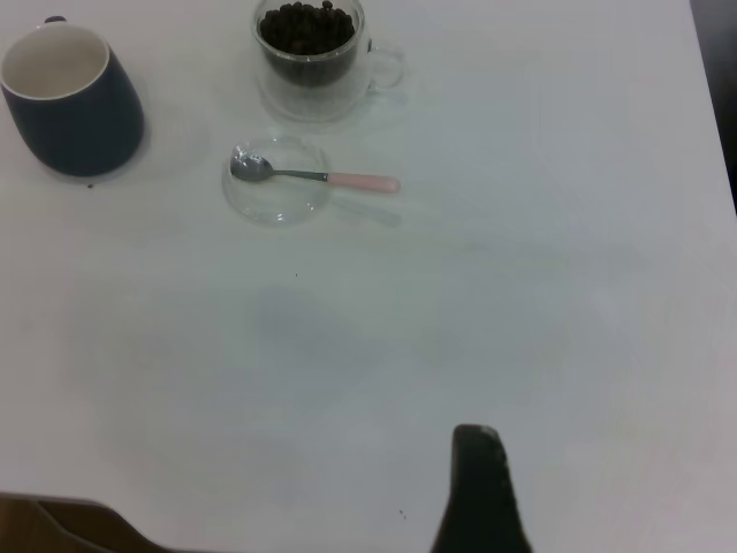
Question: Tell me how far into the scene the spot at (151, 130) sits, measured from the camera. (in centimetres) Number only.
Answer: 58.6

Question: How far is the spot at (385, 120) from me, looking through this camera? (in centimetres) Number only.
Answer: 59.2

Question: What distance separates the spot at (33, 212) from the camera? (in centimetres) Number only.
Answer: 54.7

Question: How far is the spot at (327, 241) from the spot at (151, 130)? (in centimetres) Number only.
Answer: 18.3

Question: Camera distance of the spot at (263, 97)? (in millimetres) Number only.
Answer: 604

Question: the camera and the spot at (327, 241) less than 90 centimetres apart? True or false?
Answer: true

